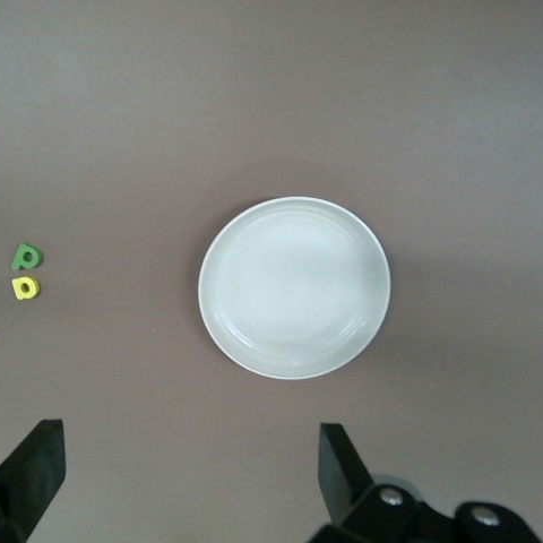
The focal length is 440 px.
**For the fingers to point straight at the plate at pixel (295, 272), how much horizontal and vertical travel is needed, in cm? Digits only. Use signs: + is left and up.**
-9, 3

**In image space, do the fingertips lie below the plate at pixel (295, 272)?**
yes

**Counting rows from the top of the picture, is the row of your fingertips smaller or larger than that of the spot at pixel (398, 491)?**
smaller

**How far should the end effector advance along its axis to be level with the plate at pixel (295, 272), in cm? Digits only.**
31

